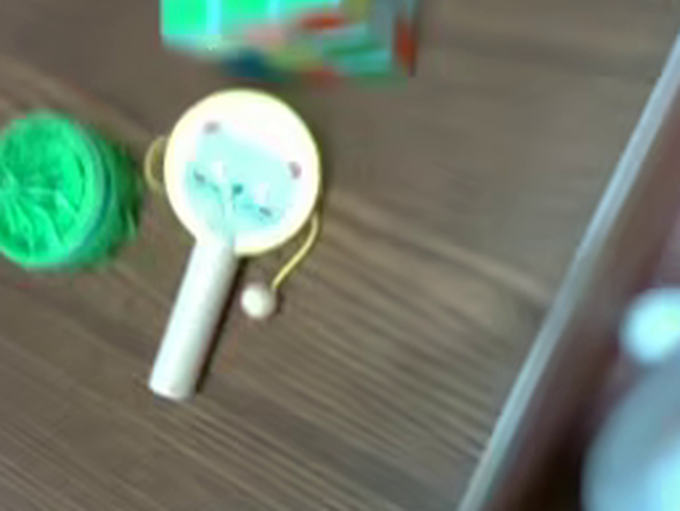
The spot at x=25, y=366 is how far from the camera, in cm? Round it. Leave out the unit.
34

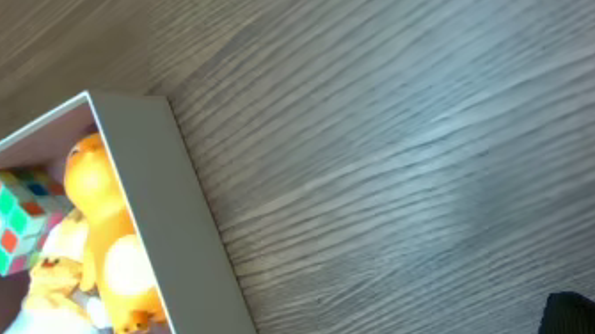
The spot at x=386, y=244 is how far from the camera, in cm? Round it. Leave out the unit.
38

